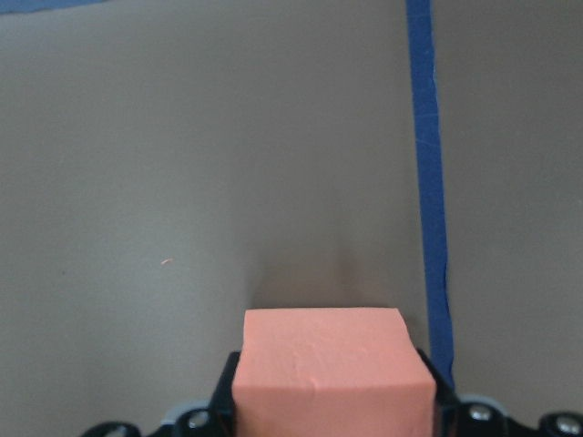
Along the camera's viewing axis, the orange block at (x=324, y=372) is one hundred twenty-seven millimetres out.
